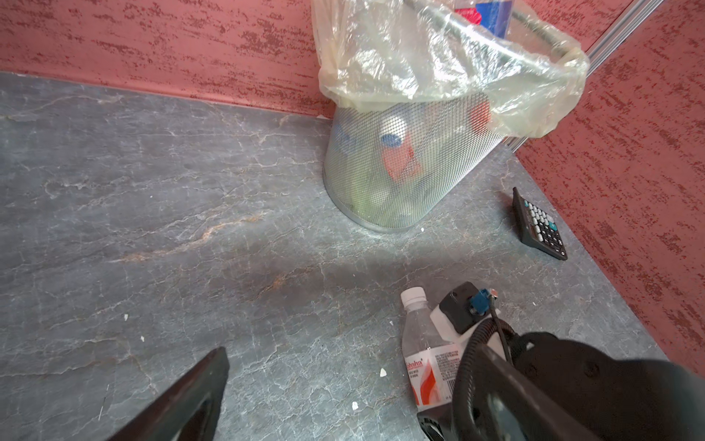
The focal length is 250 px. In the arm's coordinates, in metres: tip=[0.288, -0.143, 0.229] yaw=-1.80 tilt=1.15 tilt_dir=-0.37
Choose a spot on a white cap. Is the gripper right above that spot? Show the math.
White cap: pixel (414, 296)
Where the gripper would land: (284, 404)
Offset right in the picture ≈ 0.162 m
Offset up in the picture ≈ 0.118 m
Picture right, in the arm's axes = (cos(yaw), sin(yaw)) = (cos(-1.80), sin(-1.80)) = (-0.227, -0.974)
Picture up, in the arm's axes = (-sin(yaw), cos(yaw)) = (0.974, -0.227)
Move = offset right * picture right + offset up * picture up = 0.162 * (-0.227, -0.974) + 0.118 * (0.974, -0.227) = (0.078, -0.185) m
Goal = tip + move = (0.288, -0.143) + (0.078, -0.185) = (0.366, -0.328) m
Distance to move = sqrt(0.078^2 + (-0.185)^2) = 0.201 m
Lined up (within 0.02 m)? 0.201 >= 0.02, so no
